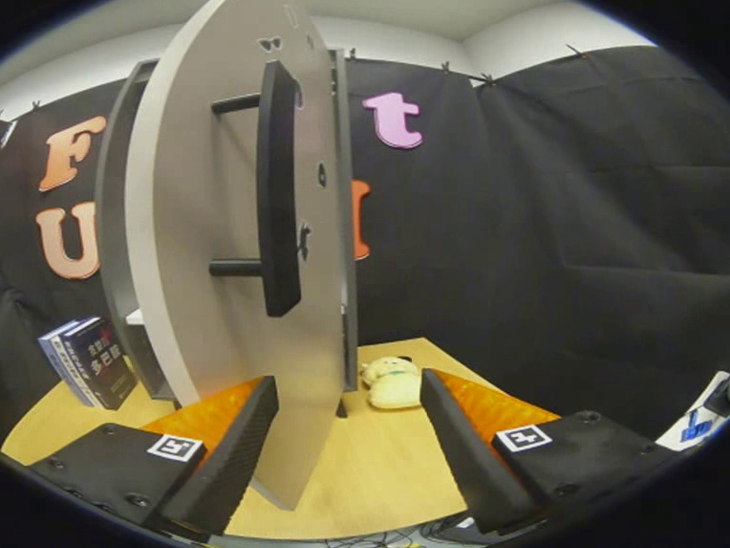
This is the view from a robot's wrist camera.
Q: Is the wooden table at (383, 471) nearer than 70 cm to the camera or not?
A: yes
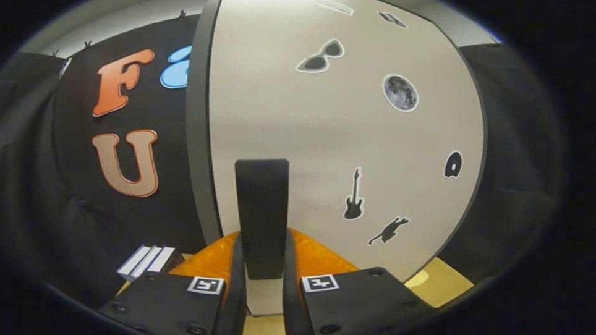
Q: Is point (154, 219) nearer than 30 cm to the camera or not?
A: no
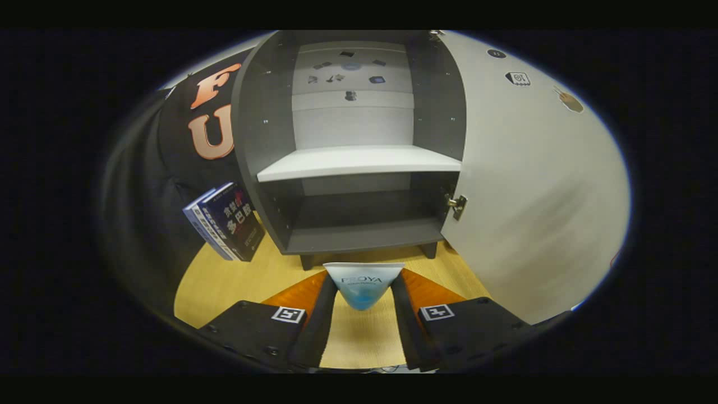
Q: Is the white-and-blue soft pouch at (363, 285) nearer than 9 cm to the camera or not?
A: no
